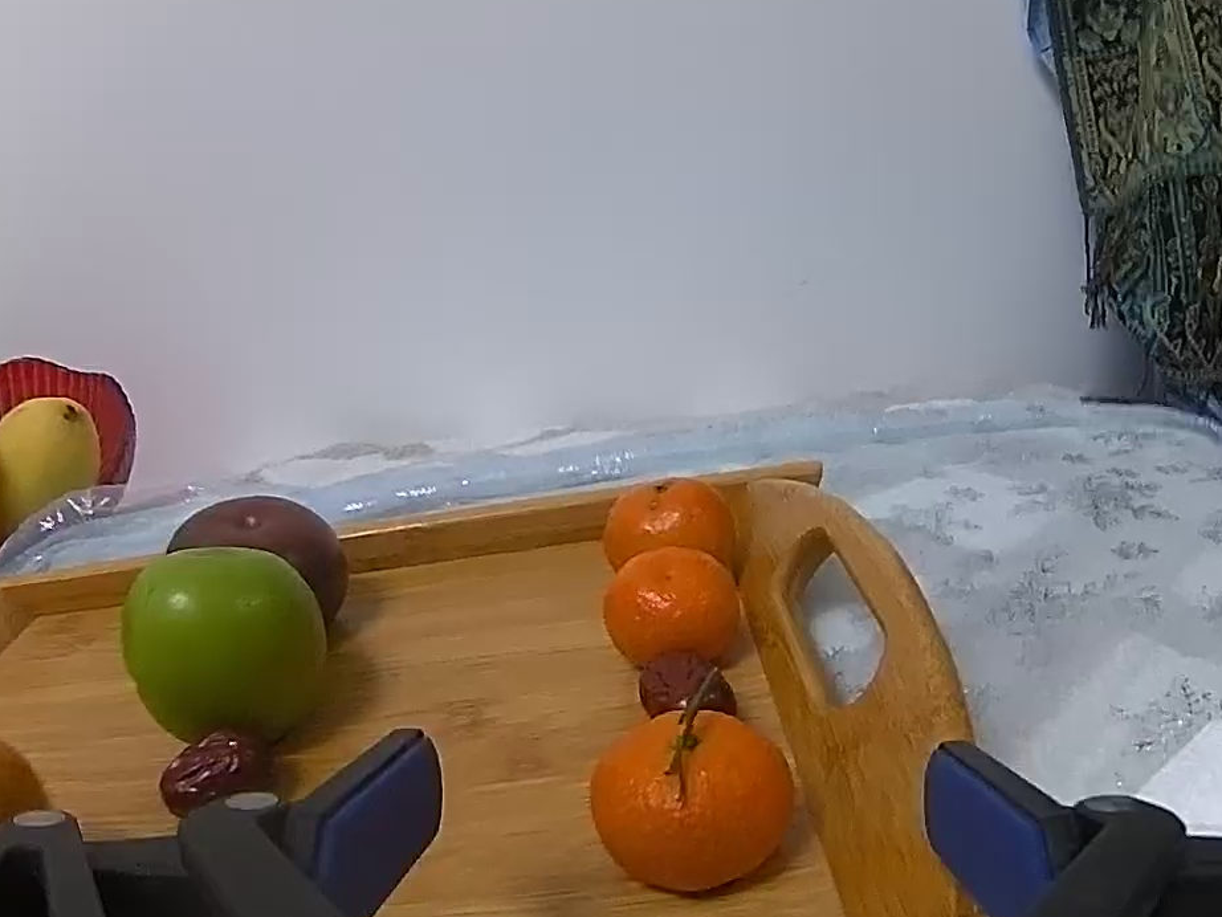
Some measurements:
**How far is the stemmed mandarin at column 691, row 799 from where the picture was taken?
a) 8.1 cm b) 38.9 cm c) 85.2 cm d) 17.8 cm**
d) 17.8 cm

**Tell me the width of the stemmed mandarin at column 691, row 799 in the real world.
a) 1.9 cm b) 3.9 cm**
b) 3.9 cm

